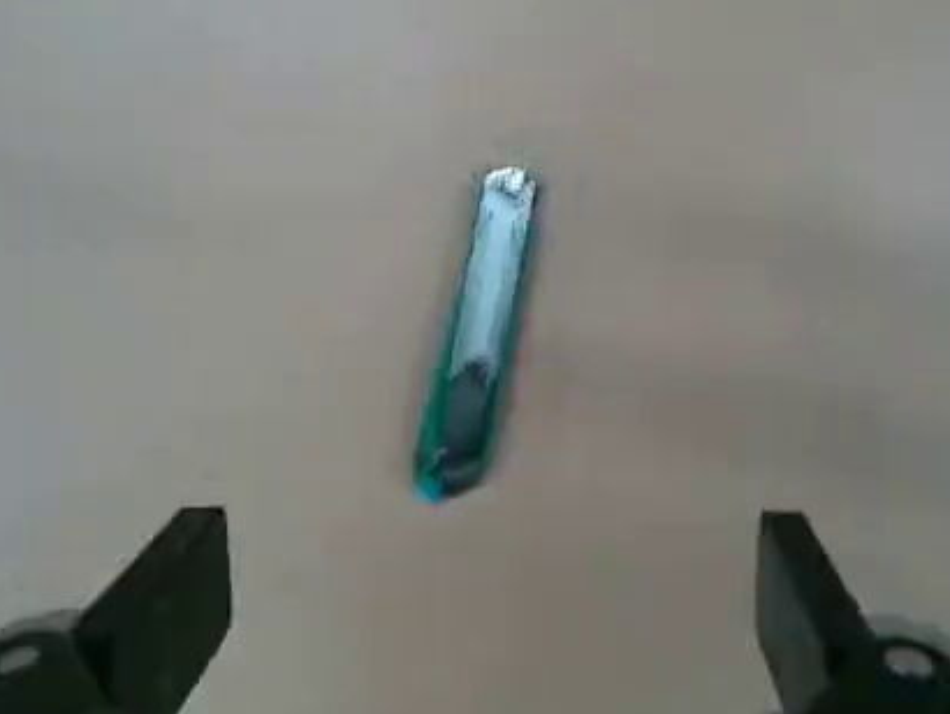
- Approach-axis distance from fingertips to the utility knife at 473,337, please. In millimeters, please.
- 279 millimeters
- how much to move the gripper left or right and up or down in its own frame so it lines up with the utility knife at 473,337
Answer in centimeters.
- 3.2 centimeters left, 3.6 centimeters down
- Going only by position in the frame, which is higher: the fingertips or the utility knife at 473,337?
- the utility knife at 473,337
